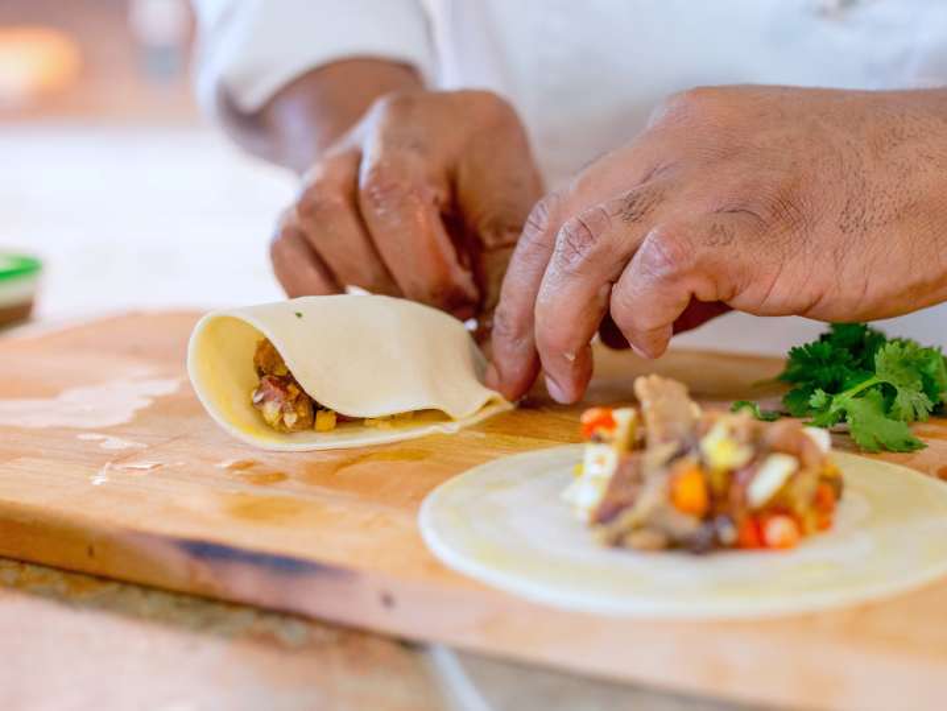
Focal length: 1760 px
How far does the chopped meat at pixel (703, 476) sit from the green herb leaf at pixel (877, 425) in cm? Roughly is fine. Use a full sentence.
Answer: Between the green herb leaf at pixel (877, 425) and the chopped meat at pixel (703, 476), the distance is 12 centimeters.
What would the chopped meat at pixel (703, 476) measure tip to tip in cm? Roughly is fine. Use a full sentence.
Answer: The true length of the chopped meat at pixel (703, 476), not its pixel size, is 7 centimeters.
